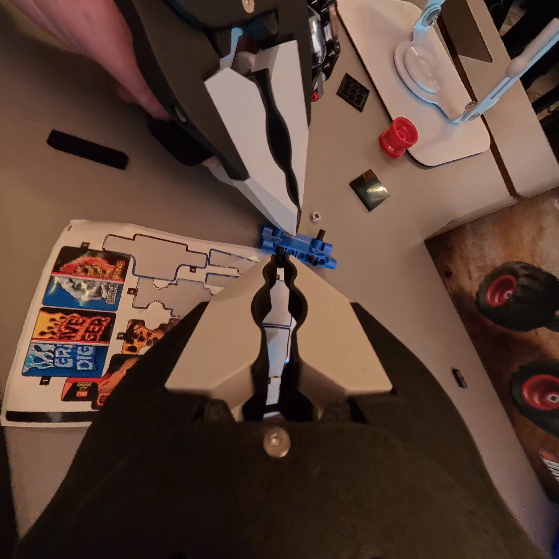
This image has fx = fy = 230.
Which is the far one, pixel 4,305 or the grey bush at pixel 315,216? the grey bush at pixel 315,216
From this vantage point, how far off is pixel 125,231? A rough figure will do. 14 cm
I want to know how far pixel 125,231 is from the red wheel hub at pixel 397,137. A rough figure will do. 24 cm
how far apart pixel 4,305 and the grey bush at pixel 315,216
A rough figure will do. 19 cm
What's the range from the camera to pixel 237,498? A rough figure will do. 4 cm
